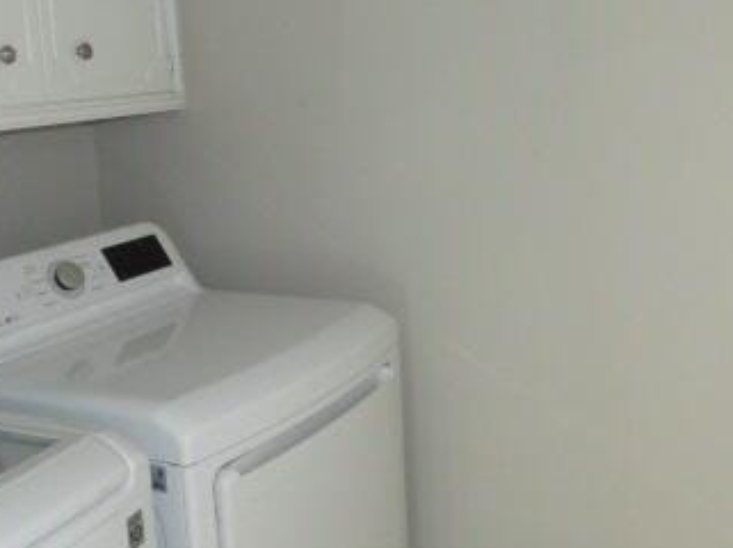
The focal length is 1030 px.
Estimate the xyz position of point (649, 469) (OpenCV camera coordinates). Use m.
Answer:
(0.56, 0.39, 2.04)

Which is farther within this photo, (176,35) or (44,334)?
(176,35)

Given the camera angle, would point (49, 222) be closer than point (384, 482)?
No

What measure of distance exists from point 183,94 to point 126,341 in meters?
0.69

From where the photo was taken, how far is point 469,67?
2050 millimetres

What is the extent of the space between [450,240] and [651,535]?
0.72m

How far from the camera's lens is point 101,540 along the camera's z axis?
4.71ft

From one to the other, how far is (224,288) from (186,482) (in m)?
0.96

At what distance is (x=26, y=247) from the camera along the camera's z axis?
96.1 inches

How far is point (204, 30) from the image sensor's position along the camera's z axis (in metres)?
2.36

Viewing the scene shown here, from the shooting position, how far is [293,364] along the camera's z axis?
5.90ft

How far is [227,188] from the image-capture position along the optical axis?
2.42 metres

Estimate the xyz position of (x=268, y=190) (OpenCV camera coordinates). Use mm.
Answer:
(-224, -193, 2360)

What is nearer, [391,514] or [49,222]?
[391,514]

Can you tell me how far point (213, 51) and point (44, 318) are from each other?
74cm

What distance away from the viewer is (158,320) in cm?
212

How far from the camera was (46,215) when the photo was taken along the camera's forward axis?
249cm

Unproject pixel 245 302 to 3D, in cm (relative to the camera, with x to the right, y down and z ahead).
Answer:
(-26, 6, 220)

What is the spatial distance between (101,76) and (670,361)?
1.29m

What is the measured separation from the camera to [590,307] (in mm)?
2030

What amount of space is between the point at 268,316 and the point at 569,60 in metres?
0.78
